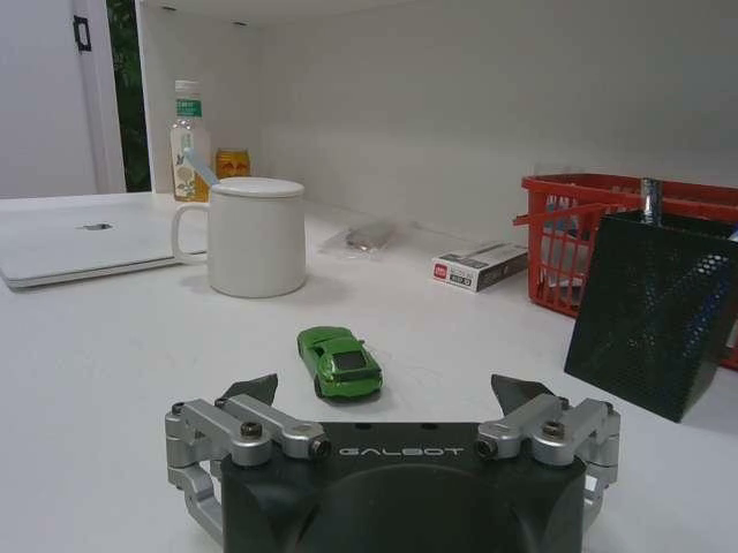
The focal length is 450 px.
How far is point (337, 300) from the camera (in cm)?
41.7
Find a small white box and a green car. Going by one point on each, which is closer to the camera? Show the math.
Small white box: at (475, 270), depth ≈ 45.4 cm
Green car: at (344, 371), depth ≈ 25.7 cm
Compare the depths: 25.7 < 45.4
Answer: green car
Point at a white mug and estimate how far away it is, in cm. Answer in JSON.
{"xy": [255, 259], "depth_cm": 39.5}
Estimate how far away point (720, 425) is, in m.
0.27
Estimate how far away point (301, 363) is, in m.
0.30
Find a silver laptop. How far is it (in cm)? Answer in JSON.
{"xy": [60, 239], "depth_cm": 50.5}
